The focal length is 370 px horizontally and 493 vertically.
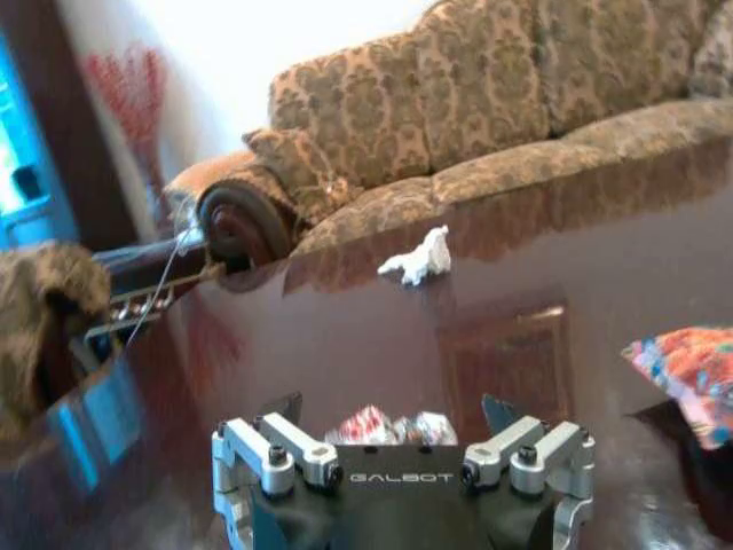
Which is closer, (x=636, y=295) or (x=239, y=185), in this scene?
(x=636, y=295)

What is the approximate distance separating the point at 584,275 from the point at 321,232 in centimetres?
100.2

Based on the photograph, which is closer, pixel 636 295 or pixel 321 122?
pixel 636 295

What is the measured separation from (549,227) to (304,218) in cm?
98.6

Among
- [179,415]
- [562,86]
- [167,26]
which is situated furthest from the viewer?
[167,26]

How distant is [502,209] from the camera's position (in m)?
0.735

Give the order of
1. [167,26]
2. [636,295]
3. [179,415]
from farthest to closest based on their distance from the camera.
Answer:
[167,26] → [179,415] → [636,295]

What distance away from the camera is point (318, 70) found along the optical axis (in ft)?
5.873

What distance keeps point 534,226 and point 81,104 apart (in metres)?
2.592

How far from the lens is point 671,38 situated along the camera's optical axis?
1498 millimetres

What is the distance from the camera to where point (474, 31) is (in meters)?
1.657

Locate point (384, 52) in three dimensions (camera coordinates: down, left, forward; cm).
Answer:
(-80.7, -6.7, 174.2)

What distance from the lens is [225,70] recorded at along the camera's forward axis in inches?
82.97

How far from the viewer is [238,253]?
4.573 ft

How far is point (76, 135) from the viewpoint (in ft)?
6.883

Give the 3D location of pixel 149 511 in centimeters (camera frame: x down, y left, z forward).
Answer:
(14.4, 18.5, 31.0)

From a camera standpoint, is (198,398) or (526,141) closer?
(198,398)

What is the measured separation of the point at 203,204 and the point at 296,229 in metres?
0.338

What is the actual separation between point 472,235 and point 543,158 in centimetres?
70.6

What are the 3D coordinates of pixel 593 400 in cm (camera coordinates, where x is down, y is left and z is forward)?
(6.5, -16.3, 27.0)

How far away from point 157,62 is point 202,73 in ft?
0.882

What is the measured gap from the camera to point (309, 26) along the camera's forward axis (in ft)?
6.567

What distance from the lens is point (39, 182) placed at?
200.2 cm
